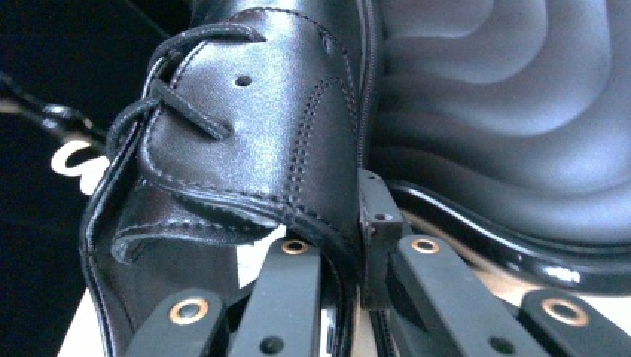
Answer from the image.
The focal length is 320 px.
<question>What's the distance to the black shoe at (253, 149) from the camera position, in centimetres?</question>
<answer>7.7 cm</answer>
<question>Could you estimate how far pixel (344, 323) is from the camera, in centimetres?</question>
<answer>8.5 cm</answer>
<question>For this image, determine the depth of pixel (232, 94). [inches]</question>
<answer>3.4 in</answer>
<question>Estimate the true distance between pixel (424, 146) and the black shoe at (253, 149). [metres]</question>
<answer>0.113 m</answer>
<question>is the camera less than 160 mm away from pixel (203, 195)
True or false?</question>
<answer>true</answer>
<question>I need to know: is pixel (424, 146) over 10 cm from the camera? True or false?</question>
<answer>true</answer>
